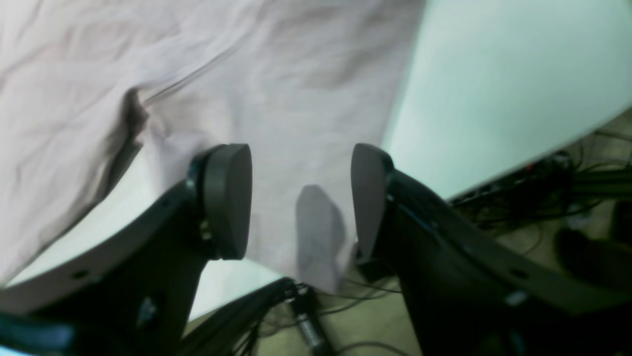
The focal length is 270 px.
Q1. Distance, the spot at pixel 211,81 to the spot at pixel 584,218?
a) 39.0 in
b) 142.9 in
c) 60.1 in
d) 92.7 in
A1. a

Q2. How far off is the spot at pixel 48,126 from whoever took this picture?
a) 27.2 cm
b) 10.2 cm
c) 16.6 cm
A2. a

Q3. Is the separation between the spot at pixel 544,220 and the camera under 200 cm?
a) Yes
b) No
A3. a

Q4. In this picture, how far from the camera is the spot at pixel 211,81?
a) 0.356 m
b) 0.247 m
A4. b

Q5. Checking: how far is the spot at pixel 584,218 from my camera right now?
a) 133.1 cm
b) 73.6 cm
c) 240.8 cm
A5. b

